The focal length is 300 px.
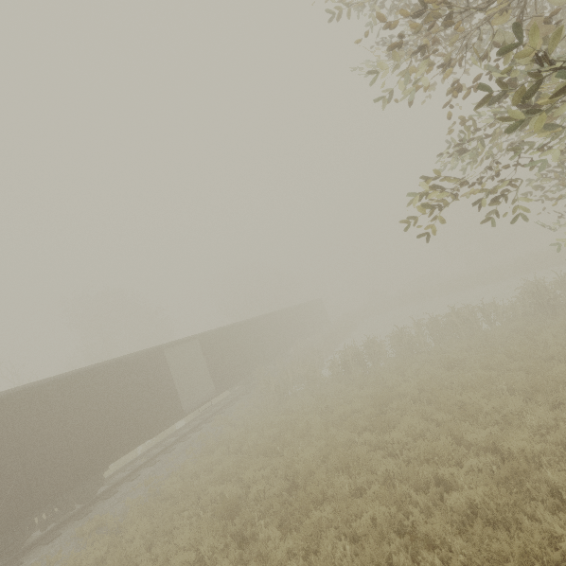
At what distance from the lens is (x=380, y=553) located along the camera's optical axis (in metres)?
4.99

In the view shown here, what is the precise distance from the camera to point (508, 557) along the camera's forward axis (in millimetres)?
4161

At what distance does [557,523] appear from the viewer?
442 centimetres

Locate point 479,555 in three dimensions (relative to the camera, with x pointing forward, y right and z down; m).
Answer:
(4.14, 2.70, 3.75)

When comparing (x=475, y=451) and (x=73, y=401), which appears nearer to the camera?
(x=475, y=451)

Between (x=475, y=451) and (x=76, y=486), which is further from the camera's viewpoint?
(x=76, y=486)

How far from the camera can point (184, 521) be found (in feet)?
27.1

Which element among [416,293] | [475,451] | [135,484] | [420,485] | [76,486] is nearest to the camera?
[420,485]

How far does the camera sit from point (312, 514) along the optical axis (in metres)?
6.58

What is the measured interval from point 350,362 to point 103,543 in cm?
1325

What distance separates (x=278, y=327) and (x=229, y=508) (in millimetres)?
20214

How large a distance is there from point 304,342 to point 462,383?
19761 mm

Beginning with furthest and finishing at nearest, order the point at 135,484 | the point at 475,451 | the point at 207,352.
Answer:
the point at 207,352 → the point at 135,484 → the point at 475,451

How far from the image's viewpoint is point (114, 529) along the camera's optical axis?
9163 mm

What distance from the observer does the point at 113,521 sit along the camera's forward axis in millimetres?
9136

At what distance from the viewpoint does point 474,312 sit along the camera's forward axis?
15.9 m

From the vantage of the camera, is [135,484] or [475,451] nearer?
[475,451]

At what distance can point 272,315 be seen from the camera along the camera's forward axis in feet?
90.5

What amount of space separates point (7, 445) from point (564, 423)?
14.6 m

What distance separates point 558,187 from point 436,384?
6.84m

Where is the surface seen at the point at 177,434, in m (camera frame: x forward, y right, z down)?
(16.52, -5.86, 8.44)

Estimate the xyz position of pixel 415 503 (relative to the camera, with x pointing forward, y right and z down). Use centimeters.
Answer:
(605, 266, 443)
